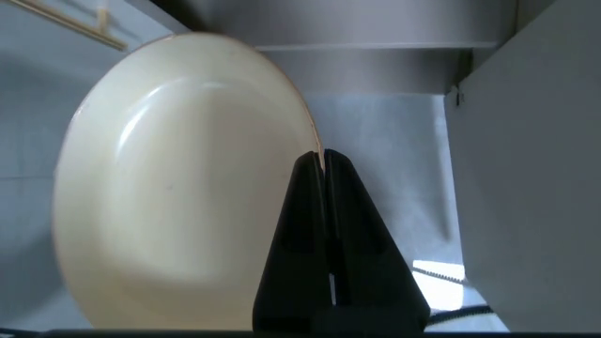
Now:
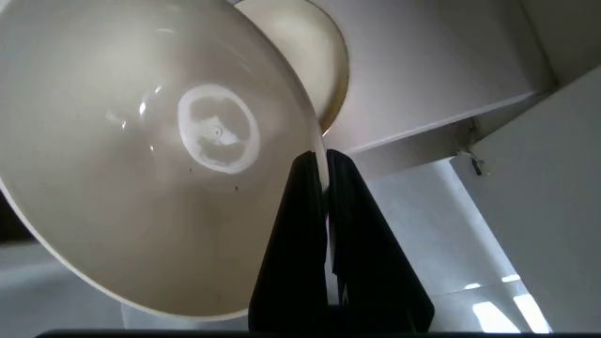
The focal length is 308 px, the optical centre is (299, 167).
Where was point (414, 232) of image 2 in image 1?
[397, 148]
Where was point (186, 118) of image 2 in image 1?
out of view
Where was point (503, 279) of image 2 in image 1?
[445, 197]
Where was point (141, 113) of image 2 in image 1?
out of view
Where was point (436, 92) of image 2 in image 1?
[448, 26]
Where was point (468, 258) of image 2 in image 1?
[427, 177]
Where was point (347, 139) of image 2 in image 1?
[389, 37]
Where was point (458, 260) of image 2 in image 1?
[420, 176]
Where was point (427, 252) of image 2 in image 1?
[401, 164]
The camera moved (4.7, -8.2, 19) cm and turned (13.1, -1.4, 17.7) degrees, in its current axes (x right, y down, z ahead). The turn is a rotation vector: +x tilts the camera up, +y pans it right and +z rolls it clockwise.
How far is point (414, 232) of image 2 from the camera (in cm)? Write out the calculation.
Same point in image 1: (397, 148)
Lens distortion: small
With the camera's turn undone = (397, 148) rotated by (-13.1, 1.4, -17.7) degrees = (406, 187)
Disparity in y = 187 - 232 = -45 px
Pixels from centre = 187 - 167 = 20 px
Depth = (focal length * move down - pixels from centre * move ahead) / disparity = (308 * (-8.2) - 20 * 19) / (-45) = (-2525.6 - 380) / (-45) = -2905.6 / (-45) = 64.6 cm
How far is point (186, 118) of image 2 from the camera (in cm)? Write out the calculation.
Same point in image 1: out of view, so can't triangulate
Depth: about 20.4 cm
